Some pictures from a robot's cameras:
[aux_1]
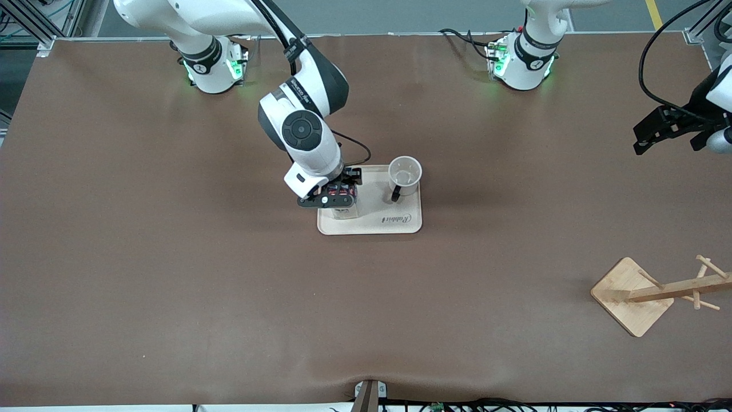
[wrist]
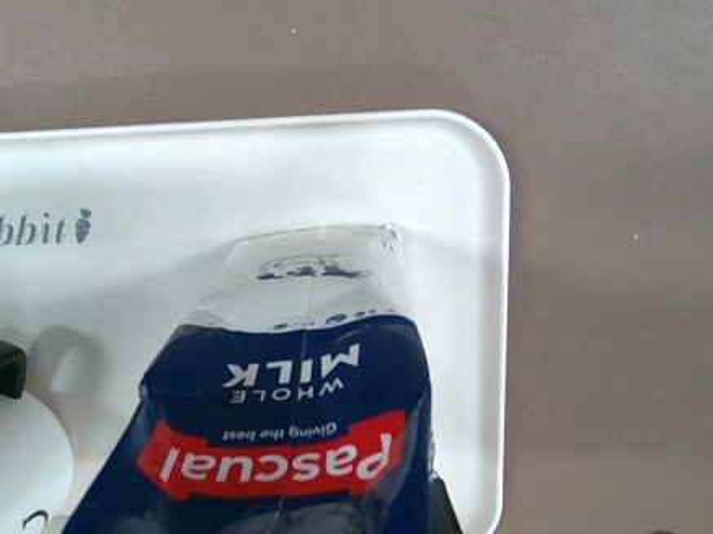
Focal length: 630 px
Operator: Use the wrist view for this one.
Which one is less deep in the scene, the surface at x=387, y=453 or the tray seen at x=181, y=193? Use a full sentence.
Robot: Comparing the surface at x=387, y=453 and the tray seen at x=181, y=193, the smaller distance from the camera belongs to the surface at x=387, y=453.
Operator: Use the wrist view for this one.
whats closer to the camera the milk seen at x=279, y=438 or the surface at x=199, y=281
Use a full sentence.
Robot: Weighing the milk seen at x=279, y=438 against the surface at x=199, y=281 for camera distance, the nearer is the milk seen at x=279, y=438.
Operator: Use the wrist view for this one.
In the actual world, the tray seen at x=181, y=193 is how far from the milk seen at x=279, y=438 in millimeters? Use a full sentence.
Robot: The direct distance between the tray seen at x=181, y=193 and the milk seen at x=279, y=438 works out to 186 millimeters.
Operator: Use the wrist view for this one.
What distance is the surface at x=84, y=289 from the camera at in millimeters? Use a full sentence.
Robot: The range from the camera to the surface at x=84, y=289 is 294 millimeters.
